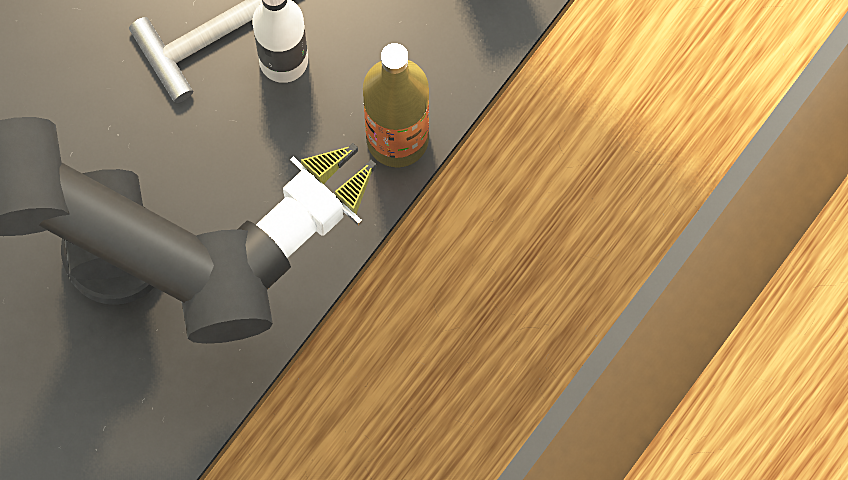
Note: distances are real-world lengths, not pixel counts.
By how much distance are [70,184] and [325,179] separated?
31.1 centimetres

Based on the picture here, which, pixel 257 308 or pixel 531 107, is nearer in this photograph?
pixel 257 308

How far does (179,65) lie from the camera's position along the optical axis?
3594mm

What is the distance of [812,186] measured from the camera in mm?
3839

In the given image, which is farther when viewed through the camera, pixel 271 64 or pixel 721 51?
pixel 721 51

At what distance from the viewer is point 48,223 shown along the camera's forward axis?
3.17 metres

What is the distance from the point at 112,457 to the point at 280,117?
46.0 centimetres

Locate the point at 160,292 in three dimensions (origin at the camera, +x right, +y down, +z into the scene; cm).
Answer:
(-31.4, 6.3, 351.8)

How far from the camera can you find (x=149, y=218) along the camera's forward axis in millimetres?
3207

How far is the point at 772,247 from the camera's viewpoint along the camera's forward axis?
12.791 feet

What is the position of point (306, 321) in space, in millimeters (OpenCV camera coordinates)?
(-140, 97, 3508)

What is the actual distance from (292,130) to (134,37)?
0.736 ft

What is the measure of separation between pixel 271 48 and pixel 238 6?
0.14 metres

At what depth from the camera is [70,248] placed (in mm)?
3370

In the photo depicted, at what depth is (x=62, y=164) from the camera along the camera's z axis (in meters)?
3.18

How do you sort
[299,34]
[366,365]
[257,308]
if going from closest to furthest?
[257,308]
[299,34]
[366,365]

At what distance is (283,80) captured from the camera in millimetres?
3579

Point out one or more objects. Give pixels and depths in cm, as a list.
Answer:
- hammer (186, 45): 357.4 cm
